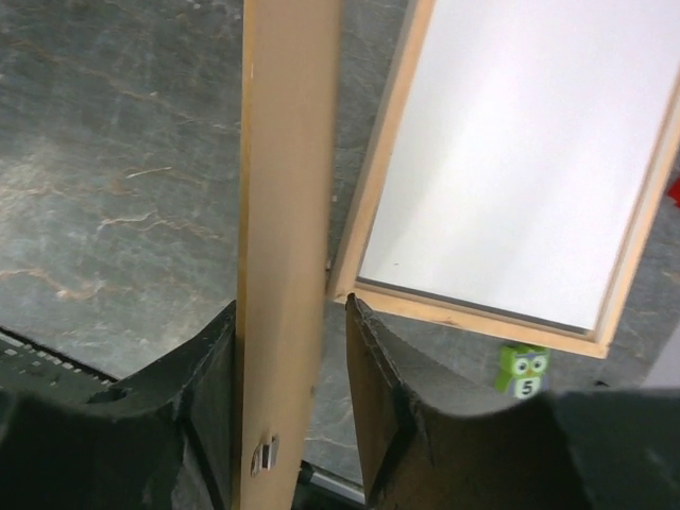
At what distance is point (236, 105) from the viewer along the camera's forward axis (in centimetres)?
36.3

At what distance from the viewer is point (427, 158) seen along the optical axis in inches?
17.01

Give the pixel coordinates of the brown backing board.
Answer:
(285, 158)

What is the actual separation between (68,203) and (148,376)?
30.8 cm

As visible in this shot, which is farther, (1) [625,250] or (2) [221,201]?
(1) [625,250]

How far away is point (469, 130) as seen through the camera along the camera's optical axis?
0.443 m

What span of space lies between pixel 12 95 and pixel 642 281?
65.0cm

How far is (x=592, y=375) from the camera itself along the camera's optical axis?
0.557 meters

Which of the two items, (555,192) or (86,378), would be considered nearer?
(86,378)

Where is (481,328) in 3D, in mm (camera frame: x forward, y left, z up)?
(475, -141, -74)

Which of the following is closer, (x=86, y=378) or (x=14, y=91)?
(x=14, y=91)

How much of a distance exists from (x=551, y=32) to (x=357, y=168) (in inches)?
9.34

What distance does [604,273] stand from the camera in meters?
0.530

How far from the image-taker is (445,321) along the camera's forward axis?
456 mm

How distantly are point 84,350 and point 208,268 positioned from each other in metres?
0.118

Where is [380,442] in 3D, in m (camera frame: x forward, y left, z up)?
(0.086, -0.007, -0.035)

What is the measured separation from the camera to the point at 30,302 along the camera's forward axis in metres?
0.331

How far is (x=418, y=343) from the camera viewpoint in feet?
1.521
